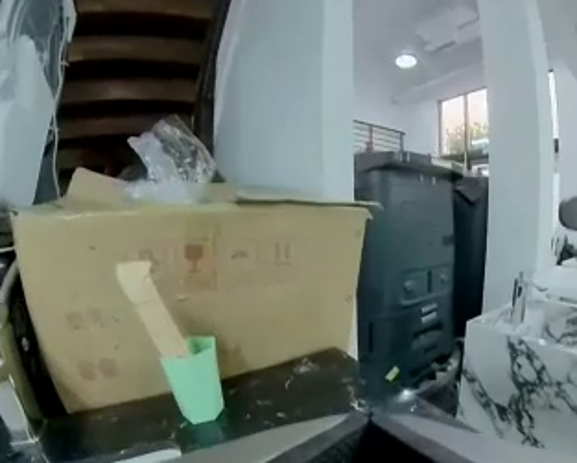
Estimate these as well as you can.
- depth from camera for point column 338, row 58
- 70.6 cm
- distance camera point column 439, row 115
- 540.6 cm
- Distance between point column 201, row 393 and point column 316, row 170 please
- 58.5 cm
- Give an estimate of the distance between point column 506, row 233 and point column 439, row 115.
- 566.5 cm
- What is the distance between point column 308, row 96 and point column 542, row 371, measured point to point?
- 94.2 cm
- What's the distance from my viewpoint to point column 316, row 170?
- 73.8 cm
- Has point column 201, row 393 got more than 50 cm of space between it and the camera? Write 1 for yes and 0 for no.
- 0
